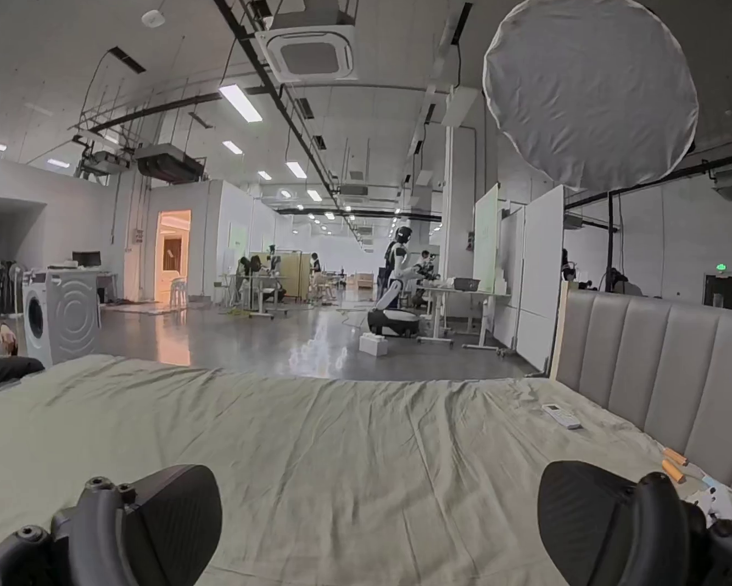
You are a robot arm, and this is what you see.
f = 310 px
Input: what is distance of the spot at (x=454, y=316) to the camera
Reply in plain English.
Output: 5.54 metres.
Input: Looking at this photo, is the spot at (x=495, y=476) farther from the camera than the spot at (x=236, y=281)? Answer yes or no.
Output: no
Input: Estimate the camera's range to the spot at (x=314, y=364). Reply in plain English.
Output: It's roughly 3.01 metres from the lens.
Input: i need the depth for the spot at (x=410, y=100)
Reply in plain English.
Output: 5.97 metres from the camera.
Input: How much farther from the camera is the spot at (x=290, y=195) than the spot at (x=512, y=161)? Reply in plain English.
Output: Looks like 1.73 metres.
